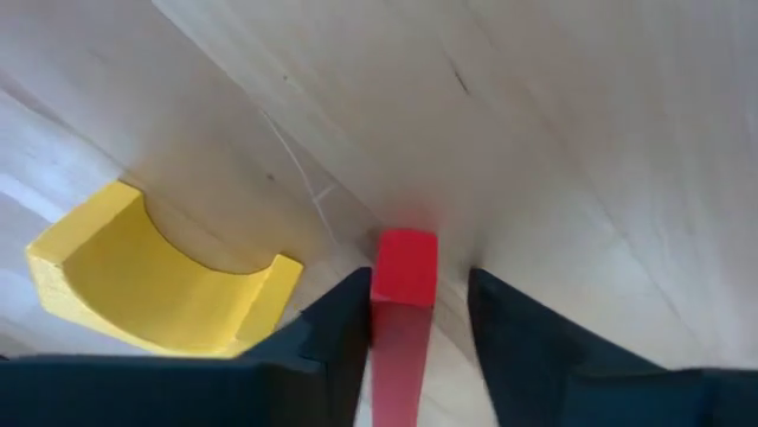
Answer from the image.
In the image, the sideways direction toward the yellow block at (122, 285) for the gripper is left.
For the red block at (404, 282) to get to the yellow block at (122, 285), it must be dragged across the image to the left.
best vertical move in the frame to get away from the red block at (404, 282): down
